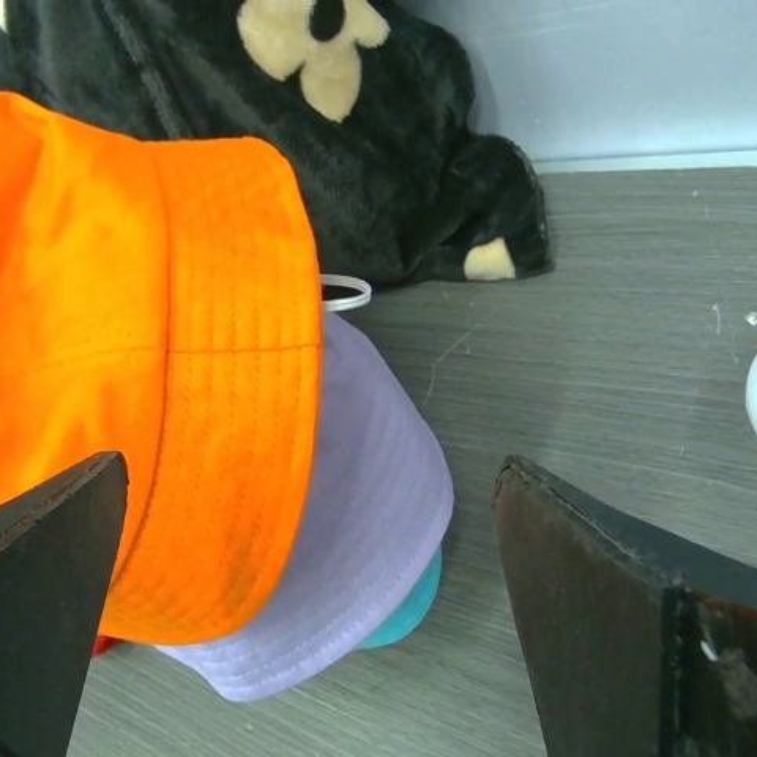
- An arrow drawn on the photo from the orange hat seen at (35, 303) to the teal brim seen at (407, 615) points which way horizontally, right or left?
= right
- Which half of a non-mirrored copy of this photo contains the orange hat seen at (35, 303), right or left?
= left
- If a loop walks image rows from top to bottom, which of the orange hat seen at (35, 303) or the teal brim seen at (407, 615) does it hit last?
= the teal brim
